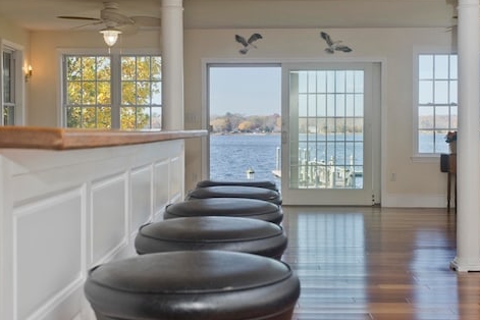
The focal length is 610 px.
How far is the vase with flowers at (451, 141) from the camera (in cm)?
747.7
